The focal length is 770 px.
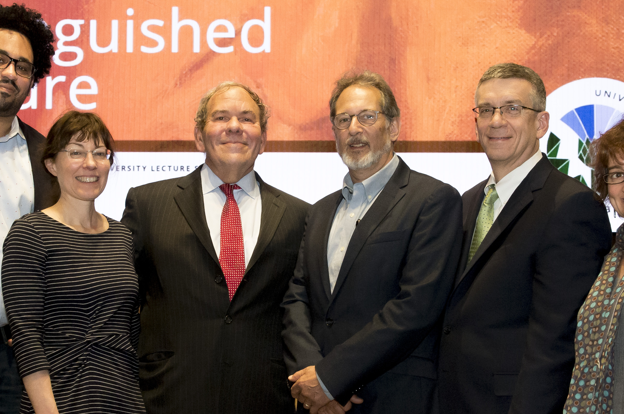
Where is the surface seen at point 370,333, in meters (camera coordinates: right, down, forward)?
(0.17, 0.36, 2.20)

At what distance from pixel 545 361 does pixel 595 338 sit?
0.14 m

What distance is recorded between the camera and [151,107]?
4.00 metres

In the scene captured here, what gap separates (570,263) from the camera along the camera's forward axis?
2.13m

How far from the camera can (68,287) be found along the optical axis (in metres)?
2.11

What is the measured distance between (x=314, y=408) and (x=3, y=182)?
124 centimetres

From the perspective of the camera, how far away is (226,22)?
4048 mm

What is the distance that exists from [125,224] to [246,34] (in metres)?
1.80

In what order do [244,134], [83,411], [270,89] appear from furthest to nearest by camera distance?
[270,89]
[244,134]
[83,411]

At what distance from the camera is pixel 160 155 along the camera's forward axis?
4.01m

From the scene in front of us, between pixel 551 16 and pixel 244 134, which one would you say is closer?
pixel 244 134

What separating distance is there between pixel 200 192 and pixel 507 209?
0.99 metres

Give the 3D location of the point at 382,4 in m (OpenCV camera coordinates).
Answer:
(0.36, -1.05, 4.06)

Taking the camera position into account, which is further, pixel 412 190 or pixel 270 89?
pixel 270 89

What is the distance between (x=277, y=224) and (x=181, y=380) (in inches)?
23.2

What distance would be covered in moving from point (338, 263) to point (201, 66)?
6.42ft

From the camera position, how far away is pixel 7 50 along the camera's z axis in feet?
8.38

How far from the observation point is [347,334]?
7.56ft

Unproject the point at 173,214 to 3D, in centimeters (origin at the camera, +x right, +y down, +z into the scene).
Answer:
(-45, 3, 251)

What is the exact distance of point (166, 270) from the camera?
2420 millimetres

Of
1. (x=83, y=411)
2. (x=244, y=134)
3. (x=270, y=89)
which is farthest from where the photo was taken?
(x=270, y=89)

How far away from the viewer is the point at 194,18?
13.2 feet

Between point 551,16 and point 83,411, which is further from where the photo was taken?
point 551,16
